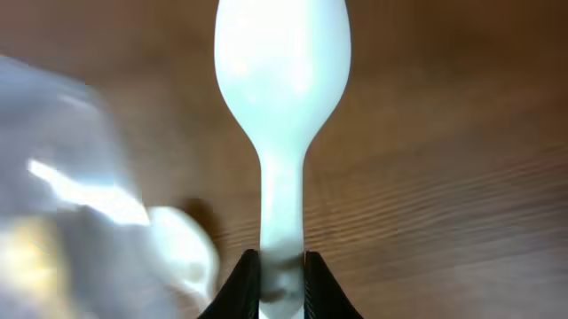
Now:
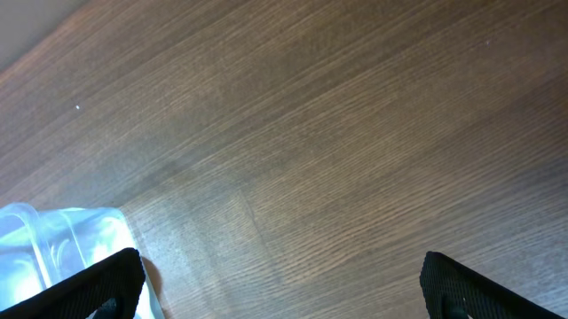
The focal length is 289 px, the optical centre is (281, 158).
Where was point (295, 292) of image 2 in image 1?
[349, 255]
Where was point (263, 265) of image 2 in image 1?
[305, 210]
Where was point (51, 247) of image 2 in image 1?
out of view
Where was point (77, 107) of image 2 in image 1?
out of view
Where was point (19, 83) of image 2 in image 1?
out of view
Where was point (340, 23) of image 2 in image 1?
out of view
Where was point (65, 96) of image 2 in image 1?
out of view
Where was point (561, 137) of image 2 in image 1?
out of view
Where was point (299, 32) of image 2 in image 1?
out of view
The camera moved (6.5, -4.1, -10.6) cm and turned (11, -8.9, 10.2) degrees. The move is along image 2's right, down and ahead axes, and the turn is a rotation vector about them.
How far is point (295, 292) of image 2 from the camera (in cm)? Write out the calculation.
Match in image 1: (349, 255)
Lens distortion: small
Corrected for the turn = (349, 255) rotated by (-11, 8.9, -10.2) degrees = (431, 309)
Disparity in x = 431 - 295 = 136 px
Pixels from centre = 431 - 281 = 150 px
Depth = (focal length × move right - pixels from centre × move ahead) / disparity = (289 × 6.5 - 150 × (-10.6)) / 136 = (1878.5 - (-1590)) / 136 = 3468.5 / 136 = 25.5 cm
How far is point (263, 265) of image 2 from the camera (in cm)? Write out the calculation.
Match in image 1: (305, 210)
Lens distortion: small
Corrected for the turn = (305, 210) rotated by (-11, 8.9, -10.2) degrees = (369, 262)
Disparity in x = 369 - 263 = 106 px
Pixels from centre = 369 - 281 = 88 px
Depth = (focal length × move right - pixels from centre × move ahead) / disparity = (289 × 6.5 - 88 × (-10.6)) / 106 = (1878.5 - (-932.8)) / 106 = 2811.3 / 106 = 26.5 cm
